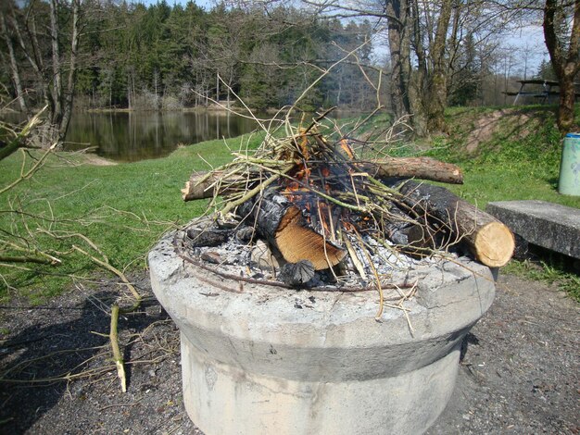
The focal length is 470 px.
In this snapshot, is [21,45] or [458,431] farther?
[21,45]

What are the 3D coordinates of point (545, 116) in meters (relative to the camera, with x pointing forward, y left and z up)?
(9.89, -5.37, 2.14)

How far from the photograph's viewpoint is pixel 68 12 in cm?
1812

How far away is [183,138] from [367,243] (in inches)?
1026

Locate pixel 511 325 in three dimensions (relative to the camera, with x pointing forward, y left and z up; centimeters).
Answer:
(349, -165, -80)

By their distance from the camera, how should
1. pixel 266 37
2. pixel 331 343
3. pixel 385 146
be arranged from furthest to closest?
pixel 266 37 → pixel 385 146 → pixel 331 343

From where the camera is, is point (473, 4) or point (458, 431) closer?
point (458, 431)

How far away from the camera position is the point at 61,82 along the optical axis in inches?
709

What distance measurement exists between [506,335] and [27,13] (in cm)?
1573

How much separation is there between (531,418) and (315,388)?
4.20ft

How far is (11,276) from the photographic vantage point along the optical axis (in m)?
4.12

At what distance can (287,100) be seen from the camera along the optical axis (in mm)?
15281

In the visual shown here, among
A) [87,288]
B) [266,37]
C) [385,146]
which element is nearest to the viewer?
[385,146]

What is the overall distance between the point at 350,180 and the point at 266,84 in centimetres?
1235

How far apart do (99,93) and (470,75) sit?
104 feet

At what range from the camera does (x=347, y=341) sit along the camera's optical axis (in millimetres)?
1753

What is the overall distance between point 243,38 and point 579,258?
962cm

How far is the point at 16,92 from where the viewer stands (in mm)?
17453

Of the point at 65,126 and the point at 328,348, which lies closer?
the point at 328,348

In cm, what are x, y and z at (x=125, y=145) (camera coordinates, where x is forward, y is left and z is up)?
(2464, 862, 377)

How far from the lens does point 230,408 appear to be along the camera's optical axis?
2084 millimetres

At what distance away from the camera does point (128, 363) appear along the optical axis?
110 inches

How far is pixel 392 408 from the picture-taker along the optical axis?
205cm
